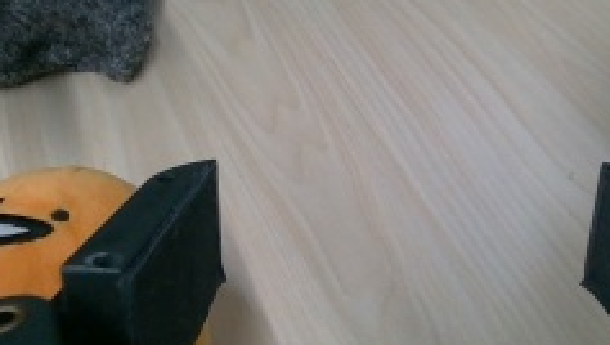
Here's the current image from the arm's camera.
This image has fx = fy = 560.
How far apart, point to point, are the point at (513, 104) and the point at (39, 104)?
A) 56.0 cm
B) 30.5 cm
B)
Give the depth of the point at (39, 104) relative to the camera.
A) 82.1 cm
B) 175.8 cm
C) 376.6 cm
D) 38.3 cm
D)
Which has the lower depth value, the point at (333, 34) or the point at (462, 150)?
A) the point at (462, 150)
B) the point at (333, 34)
A)
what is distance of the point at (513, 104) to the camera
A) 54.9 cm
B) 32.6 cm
B)
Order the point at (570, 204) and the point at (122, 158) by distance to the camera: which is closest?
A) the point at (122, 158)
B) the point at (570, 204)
B)
